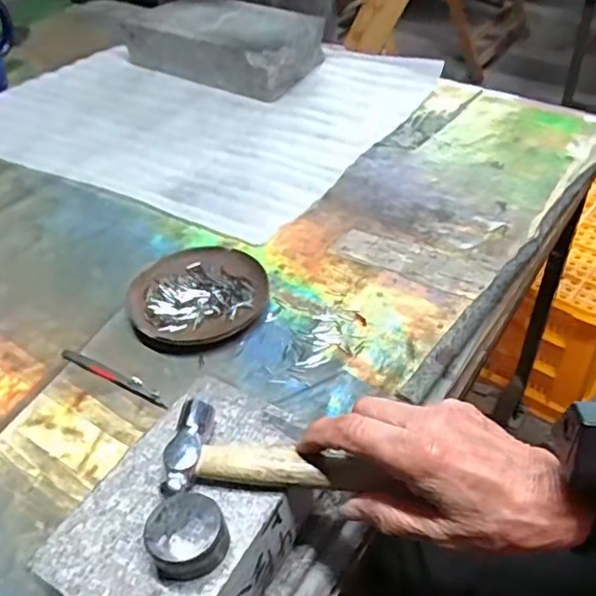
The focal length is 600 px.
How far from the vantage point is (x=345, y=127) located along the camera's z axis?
2.469ft

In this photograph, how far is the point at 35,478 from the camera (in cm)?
40.9

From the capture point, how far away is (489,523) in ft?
0.854

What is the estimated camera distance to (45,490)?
0.400m

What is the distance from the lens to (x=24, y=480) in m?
0.408

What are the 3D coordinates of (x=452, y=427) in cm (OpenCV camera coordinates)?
(7.5, 6.3, 27.9)

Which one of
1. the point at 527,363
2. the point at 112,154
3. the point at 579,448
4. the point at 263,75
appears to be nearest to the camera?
the point at 579,448

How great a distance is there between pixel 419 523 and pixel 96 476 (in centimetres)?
22.9

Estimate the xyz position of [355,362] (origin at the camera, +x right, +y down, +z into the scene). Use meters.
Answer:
(0.046, 0.052, 0.467)

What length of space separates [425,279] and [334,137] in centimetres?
26.5

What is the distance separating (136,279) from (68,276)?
77 millimetres

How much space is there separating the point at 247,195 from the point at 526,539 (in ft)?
1.555

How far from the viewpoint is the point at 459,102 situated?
80.6 centimetres

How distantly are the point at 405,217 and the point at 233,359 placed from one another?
0.808ft

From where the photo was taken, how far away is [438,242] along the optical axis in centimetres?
57.8

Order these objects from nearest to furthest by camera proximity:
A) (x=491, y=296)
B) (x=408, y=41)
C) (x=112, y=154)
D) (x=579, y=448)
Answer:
(x=579, y=448), (x=491, y=296), (x=112, y=154), (x=408, y=41)

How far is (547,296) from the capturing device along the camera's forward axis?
0.934 meters

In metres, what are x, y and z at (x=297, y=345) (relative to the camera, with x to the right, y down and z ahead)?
(0.001, 0.040, 0.490)

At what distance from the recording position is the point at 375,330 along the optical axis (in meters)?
0.498

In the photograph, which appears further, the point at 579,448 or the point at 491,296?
the point at 491,296

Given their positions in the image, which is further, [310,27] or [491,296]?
[310,27]

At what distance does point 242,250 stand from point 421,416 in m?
0.321

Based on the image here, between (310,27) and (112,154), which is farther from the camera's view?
(310,27)
